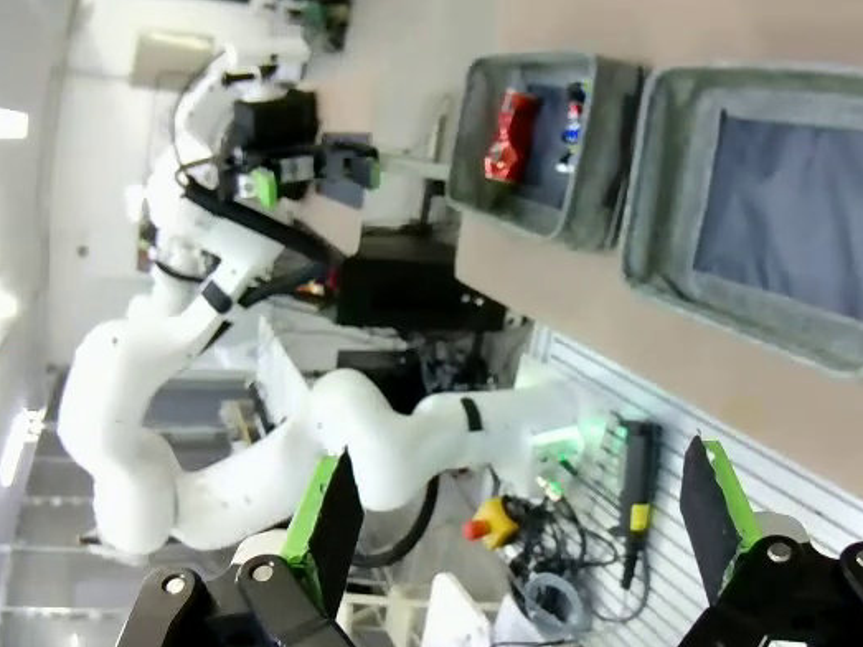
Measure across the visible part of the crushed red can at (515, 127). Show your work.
True span ~ 12.7 cm
Edges: (500, 180), (526, 93)
Span in pixels = sqrt((526 - 500)**2 + (180 - 93)**2) = 91 px
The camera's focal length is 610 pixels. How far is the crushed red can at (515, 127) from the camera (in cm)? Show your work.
Depth = focal length * true span / span in pixels = 610 * 12.7 / 91 = 85.1 cm
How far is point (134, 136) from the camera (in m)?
5.238
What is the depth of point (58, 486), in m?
3.739
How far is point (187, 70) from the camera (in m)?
5.406
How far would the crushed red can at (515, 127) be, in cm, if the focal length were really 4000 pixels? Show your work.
Depth = focal length * true span / span in pixels = 4000 * 12.7 / 91 = 558.2 cm
